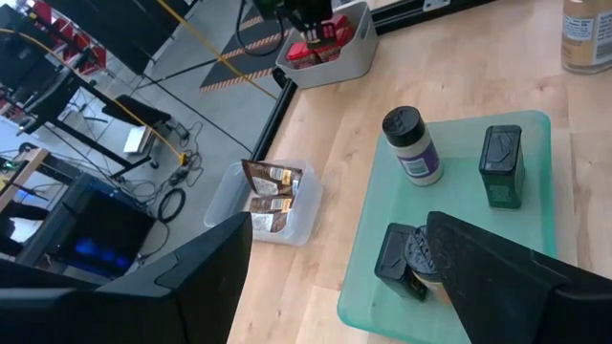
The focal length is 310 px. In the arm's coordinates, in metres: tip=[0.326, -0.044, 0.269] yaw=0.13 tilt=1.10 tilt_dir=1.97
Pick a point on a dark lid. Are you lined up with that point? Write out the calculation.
Dark lid: at (403, 122)
Going straight down, the gripper lands: below the picture
Gap right in the picture ~ 0.021 m
Gap up in the picture ~ 0.211 m
Picture right, in the arm's axes = (cos(yaw), sin(yaw)) = (cos(0.13), sin(0.13)) = (0.992, 0.130)
Picture up, in the arm's axes = (-sin(yaw), cos(yaw)) = (-0.130, 0.992)
Move = gap right * picture right + gap up * picture up = 0.021 * (0.992, 0.130) + 0.211 * (-0.130, 0.992) = (-0.007, 0.212) m
Goal = tip + move = (0.326, -0.044) + (-0.007, 0.212) = (0.319, 0.168) m
Length of the move = sqrt((-0.007)**2 + 0.212**2) = 0.212 m
Lined up (within 0.02 m)? 0.212 >= 0.02, so no
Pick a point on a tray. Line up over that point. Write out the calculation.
Tray: at (415, 321)
Going straight down, the gripper lands: below the picture
Gap right in the picture ~ -0.032 m
Gap up in the picture ~ 0.035 m
Picture right, in the arm's axes = (cos(yaw), sin(yaw)) = (cos(0.13), sin(0.13)) = (0.992, 0.130)
Picture up, in the arm's axes = (-sin(yaw), cos(yaw)) = (-0.130, 0.992)
Move = gap right * picture right + gap up * picture up = -0.032 * (0.992, 0.130) + 0.035 * (-0.130, 0.992) = (-0.036, 0.031) m
Goal = tip + move = (0.326, -0.044) + (-0.036, 0.031) = (0.290, -0.013) m
Length of the move = sqrt((-0.036)**2 + 0.031**2) = 0.048 m
Lined up to begin with (within 0.02 m)? 0.048 >= 0.02, so no
